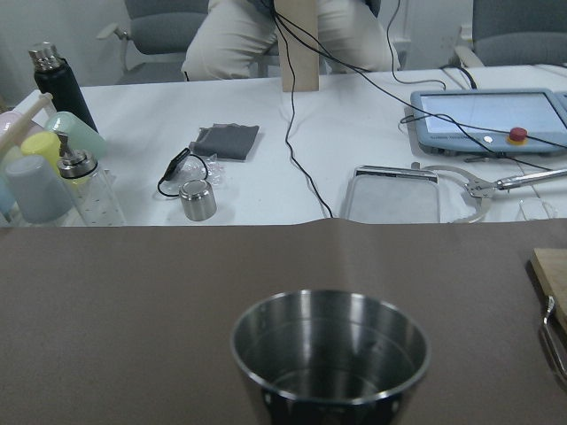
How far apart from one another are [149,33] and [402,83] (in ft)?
4.83

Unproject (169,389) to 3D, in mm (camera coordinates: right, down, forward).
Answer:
(-107, 164, 386)

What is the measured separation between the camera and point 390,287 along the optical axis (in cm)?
45.4

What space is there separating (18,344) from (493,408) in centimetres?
46.9

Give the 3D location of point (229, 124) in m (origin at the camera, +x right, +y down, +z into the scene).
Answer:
(-0.121, -0.203, 0.923)

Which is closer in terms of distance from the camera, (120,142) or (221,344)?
(221,344)

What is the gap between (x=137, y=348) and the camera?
0.42m

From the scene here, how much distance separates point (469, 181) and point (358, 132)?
10.37 inches

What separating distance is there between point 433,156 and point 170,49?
167.9 cm

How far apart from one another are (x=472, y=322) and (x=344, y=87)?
0.77 metres

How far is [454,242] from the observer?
1.628ft

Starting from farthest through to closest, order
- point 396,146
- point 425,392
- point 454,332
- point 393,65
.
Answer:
1. point 393,65
2. point 396,146
3. point 454,332
4. point 425,392

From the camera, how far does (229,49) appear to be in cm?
119.1

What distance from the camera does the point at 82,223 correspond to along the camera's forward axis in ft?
2.08

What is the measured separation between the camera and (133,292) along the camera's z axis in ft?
1.56

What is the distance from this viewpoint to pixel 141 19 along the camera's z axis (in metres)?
2.01

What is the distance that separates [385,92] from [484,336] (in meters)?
0.74

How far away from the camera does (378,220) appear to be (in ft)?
2.07

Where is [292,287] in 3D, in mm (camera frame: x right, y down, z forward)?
(10, 81, 463)

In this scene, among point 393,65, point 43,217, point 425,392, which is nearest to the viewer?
point 425,392

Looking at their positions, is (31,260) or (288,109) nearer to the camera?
(31,260)

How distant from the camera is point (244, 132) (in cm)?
89.1

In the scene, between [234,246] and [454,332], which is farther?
[234,246]
